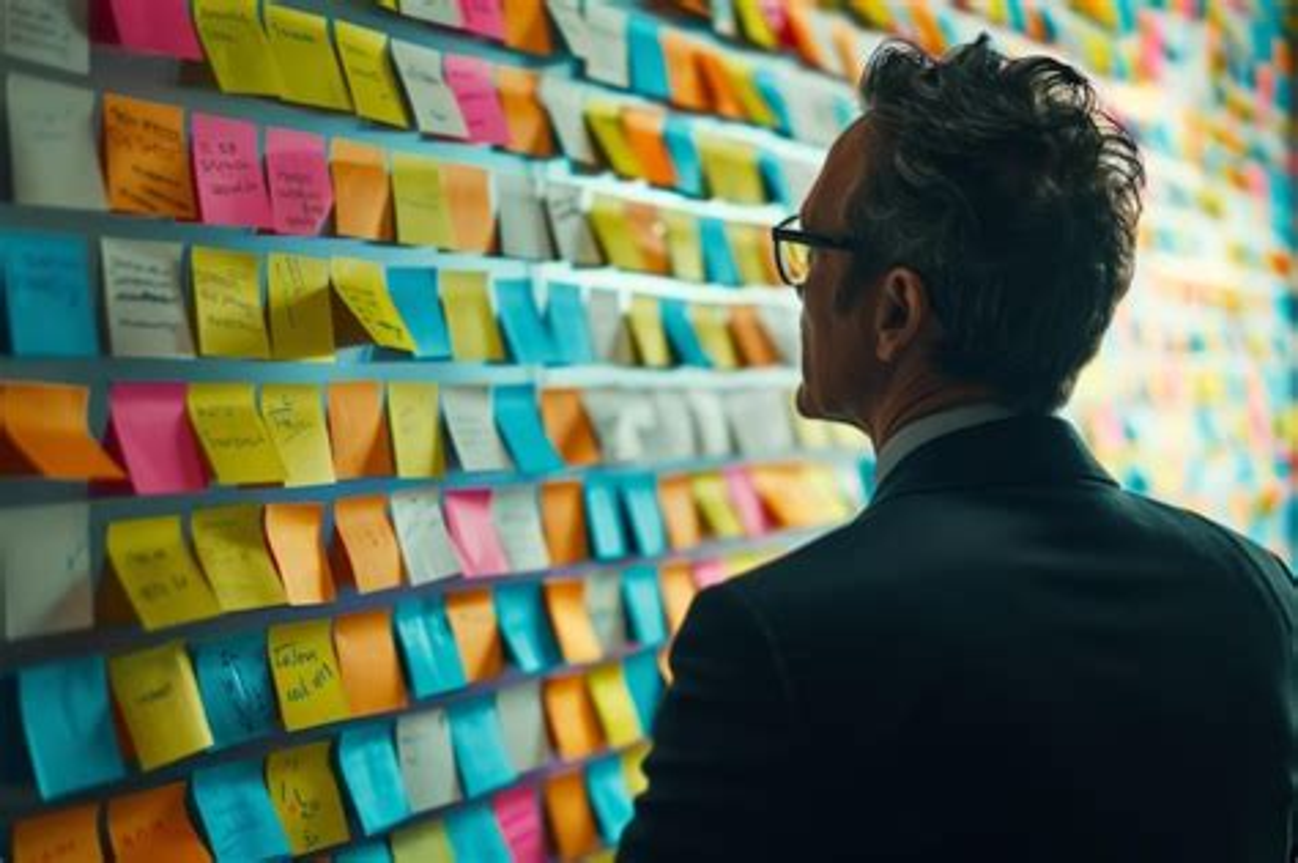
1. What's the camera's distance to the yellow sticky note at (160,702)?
about 145.8 centimetres
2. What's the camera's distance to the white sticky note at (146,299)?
about 146.4 centimetres
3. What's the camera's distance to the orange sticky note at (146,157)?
about 146.2 centimetres
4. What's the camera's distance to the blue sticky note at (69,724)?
about 141.1 centimetres
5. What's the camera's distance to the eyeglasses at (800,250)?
about 152.8 centimetres
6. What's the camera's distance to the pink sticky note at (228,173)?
about 151.7 centimetres
